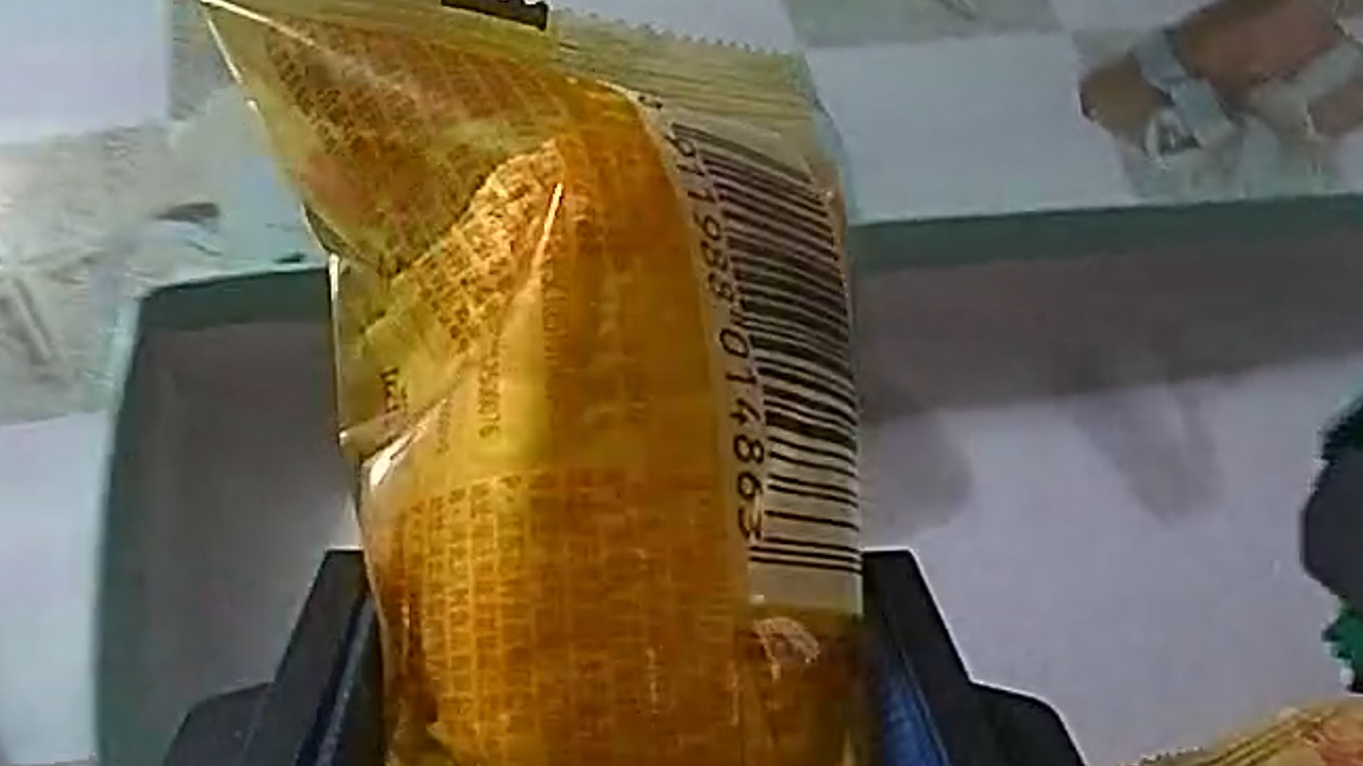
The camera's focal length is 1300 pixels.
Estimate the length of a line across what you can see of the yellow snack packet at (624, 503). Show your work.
True size ≈ 4.4 cm
Edges: (360, 530), (860, 480)
Apparent size = √((860 − 360)² + (530 − 480)²) = 502 px
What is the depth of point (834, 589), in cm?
10.7
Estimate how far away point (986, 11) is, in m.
0.285
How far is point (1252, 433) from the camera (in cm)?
23.4
